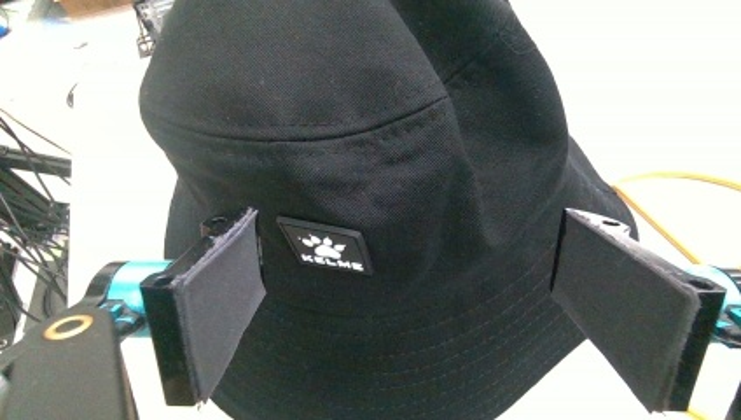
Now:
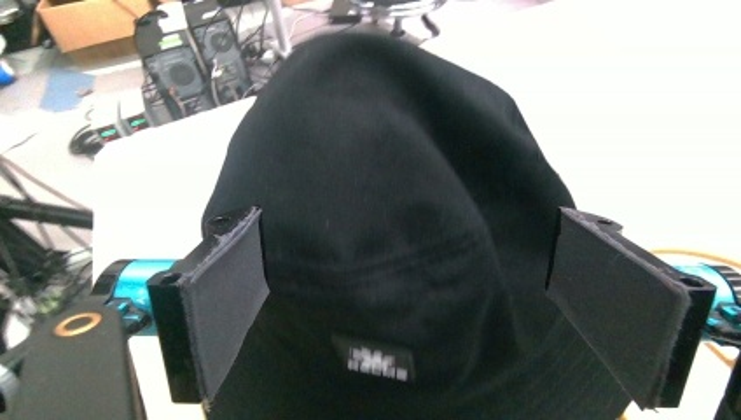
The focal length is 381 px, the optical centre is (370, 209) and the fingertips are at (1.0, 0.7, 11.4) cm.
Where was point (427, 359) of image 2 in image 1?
[381, 245]
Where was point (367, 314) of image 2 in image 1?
[314, 187]
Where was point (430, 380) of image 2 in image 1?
[389, 272]
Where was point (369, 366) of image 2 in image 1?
[323, 258]
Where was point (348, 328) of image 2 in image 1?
[294, 212]
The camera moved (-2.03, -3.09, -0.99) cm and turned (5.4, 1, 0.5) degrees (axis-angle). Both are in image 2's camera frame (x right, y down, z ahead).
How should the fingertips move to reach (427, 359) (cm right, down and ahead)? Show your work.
Match in image 1: (381, 245)
Lens distortion: small
Corrected for the turn = (381, 245) rotated by (-5.4, -1, -0.5) degrees = (375, 282)
Disparity in y = 282 - 359 = -77 px
Pixels from centre = 282 - 209 = 73 px
Depth = (focal length × move down - pixels from centre × move ahead) / disparity = (381 × (-3.09) - 73 × (-0.99)) / (-77) = (-1177.29 - (-72.27)) / (-77) = -1105.02 / (-77) = 14.4 cm
Right of the camera = (x - centre x) × depth / focal length = (427 - 370) × 14.4 / 381 = 2.2 cm
Down from the camera = (y - centre y) × depth / focal length = (359 - 209) × 14.4 / 381 = 5.7 cm
From the fingertips = (right, down, depth) - fingertips = (2.2, 5.7, 14.4) - (1.0, 0.7, 11.4) = (1.2, 5.0, 3.0) cm
Between the fingers? no
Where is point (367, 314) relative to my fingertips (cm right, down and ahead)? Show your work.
Match in image 1: (314, 187)
Lens distortion: small
Corrected for the turn = (314, 187) rotated by (-5.4, -1, -0.5) degrees = (307, 223)
Disparity in y = 223 - 314 = -91 px
Pixels from centre = 223 - 209 = 14 px
Depth = (focal length × move down - pixels from centre × move ahead) / disparity = (381 × (-3.09) - 14 × (-0.99)) / (-91) = (-1177.29 - (-13.86)) / (-91) = -1163.43 / (-91) = 12.8 cm
Right of the camera = (x - centre x) × depth / focal length = (367 - 370) × 12.8 / 381 = -0.1 cm
Down from the camera = (y - centre y) × depth / focal length = (314 - 209) × 12.8 / 381 = 3.5 cm
From the fingertips = (right, down, depth) - fingertips = (-0.1, 3.5, 12.8) - (1.0, 0.7, 11.4) = (-1.1, 2.8, 1.4) cm
Between the fingers? no
